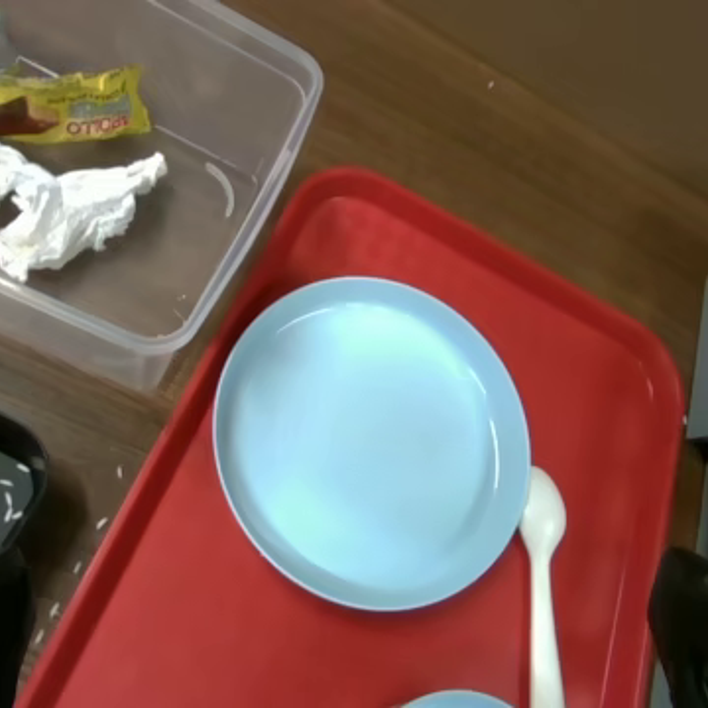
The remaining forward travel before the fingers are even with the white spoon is 9.1 inches.
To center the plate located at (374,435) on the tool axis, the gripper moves 0.6 inches to the right and 5.2 inches down.
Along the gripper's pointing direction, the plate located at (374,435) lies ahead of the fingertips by 9.5 inches.
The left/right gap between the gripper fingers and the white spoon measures 4.7 inches to the right.
